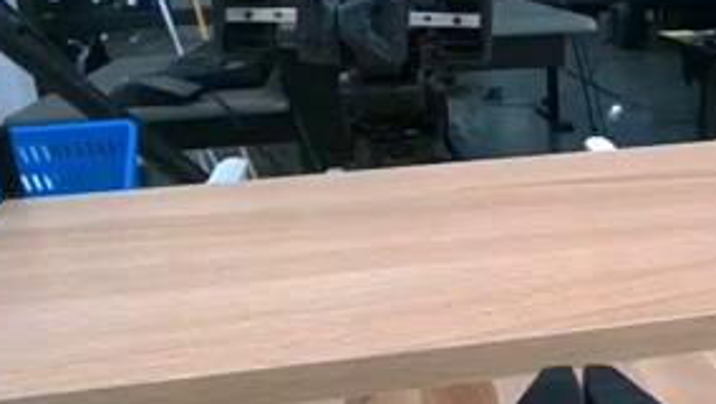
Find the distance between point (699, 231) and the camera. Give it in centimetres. Around 27.7 cm
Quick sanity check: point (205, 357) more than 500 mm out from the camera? Nope
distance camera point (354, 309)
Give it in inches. Around 9.5 in
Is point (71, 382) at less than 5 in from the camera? Nope
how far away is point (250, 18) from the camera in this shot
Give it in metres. Around 0.585 m
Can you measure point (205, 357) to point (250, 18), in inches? Around 15.7 in
